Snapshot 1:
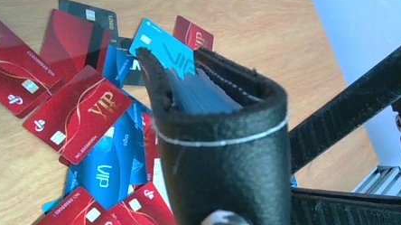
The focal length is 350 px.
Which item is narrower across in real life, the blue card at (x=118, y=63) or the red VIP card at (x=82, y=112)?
the blue card
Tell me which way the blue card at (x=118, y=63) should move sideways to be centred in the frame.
right
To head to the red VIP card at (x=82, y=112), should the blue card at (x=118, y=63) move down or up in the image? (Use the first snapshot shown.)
down
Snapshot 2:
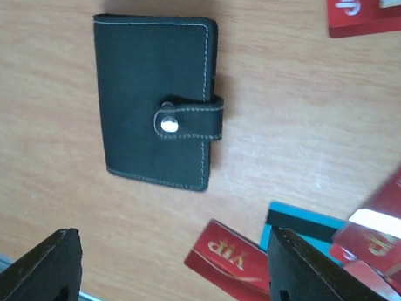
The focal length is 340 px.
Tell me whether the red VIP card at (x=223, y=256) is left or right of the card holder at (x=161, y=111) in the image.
right
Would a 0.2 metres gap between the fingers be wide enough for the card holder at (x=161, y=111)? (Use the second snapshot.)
yes
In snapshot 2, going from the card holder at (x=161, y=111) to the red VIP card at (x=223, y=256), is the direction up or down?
down
